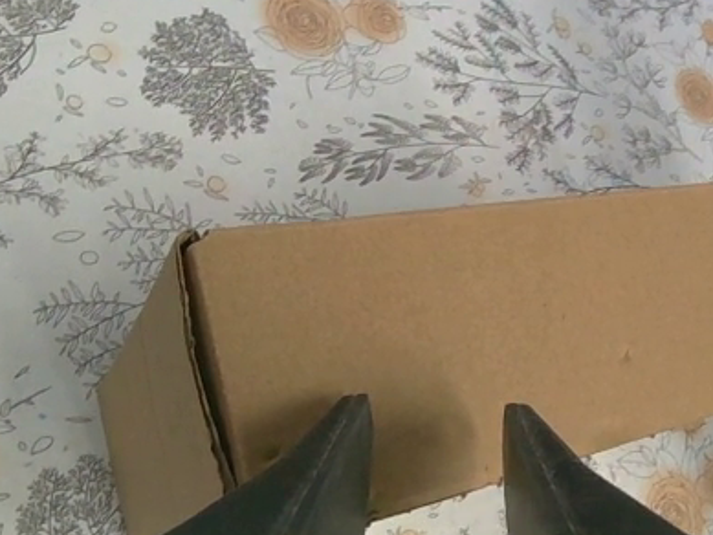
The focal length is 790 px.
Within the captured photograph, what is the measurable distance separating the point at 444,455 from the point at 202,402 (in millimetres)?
48

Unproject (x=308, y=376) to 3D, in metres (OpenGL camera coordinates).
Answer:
(-0.009, -0.021, -0.151)

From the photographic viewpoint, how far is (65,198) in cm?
32.9

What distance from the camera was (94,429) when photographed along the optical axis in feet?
1.008

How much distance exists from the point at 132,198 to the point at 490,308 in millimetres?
211

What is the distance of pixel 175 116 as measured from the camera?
0.357 m

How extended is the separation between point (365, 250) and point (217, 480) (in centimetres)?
5.4

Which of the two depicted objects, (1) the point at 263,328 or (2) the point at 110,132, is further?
(2) the point at 110,132

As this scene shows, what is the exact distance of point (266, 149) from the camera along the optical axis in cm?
36.9

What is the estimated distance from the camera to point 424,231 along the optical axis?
0.556 ft

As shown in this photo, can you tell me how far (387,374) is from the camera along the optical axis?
0.156m

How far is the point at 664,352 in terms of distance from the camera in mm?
183

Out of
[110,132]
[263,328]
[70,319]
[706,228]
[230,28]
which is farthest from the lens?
[230,28]

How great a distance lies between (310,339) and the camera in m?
0.153

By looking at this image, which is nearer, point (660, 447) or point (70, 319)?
point (70, 319)

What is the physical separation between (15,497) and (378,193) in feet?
0.654

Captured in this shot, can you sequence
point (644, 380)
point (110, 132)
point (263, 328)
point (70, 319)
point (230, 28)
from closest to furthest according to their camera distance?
1. point (263, 328)
2. point (644, 380)
3. point (70, 319)
4. point (110, 132)
5. point (230, 28)

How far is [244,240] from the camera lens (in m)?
0.155

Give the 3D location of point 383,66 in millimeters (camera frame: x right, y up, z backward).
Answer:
(15, 101, -405)

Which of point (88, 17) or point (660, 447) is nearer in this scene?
point (88, 17)

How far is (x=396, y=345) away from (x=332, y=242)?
2.4 cm

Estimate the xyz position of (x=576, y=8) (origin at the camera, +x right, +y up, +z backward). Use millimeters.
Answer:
(133, 156, -471)

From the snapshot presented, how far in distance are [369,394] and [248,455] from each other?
0.026m
